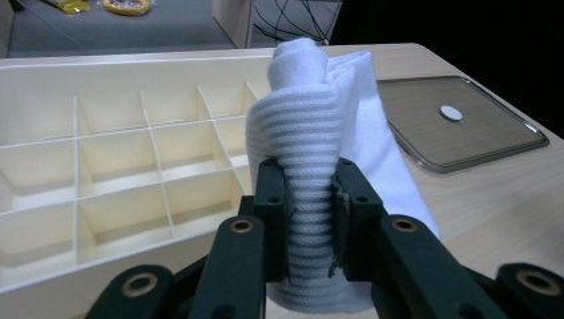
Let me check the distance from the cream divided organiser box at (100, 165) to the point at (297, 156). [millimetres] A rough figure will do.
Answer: 241 mm
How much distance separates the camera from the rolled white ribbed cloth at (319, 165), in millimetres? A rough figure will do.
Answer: 92 mm
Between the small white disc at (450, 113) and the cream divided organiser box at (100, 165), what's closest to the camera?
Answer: The cream divided organiser box
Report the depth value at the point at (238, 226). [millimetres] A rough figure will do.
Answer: 71 mm
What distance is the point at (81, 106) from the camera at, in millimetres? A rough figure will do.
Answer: 281 mm
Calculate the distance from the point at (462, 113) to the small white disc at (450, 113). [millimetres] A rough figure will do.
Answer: 34 mm
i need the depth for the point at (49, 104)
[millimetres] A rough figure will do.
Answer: 268 mm
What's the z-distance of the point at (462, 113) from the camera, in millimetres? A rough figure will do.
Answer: 492 mm
